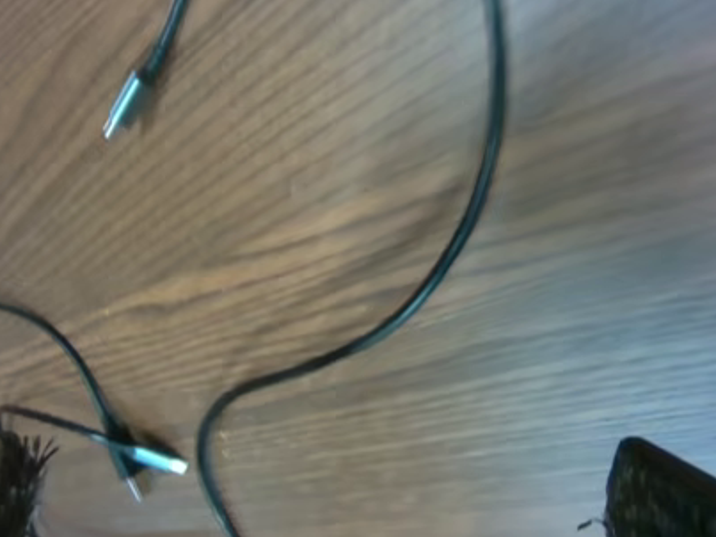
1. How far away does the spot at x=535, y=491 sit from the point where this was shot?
24.2 centimeters
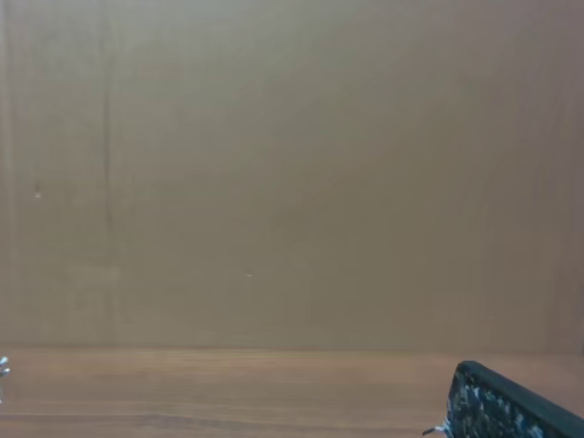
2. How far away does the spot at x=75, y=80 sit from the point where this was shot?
56.6 centimeters
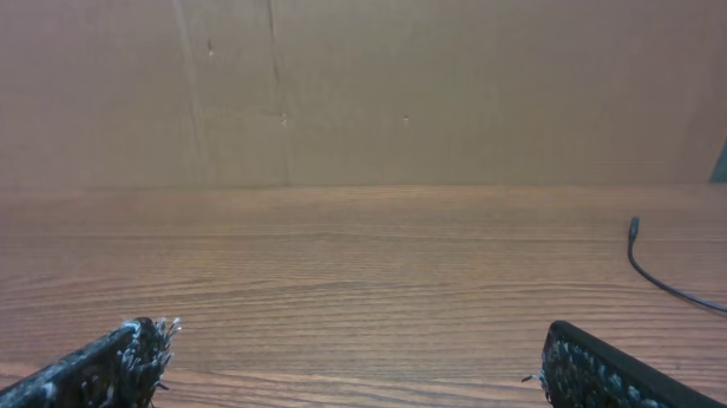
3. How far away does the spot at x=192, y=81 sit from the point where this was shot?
58.7 centimeters
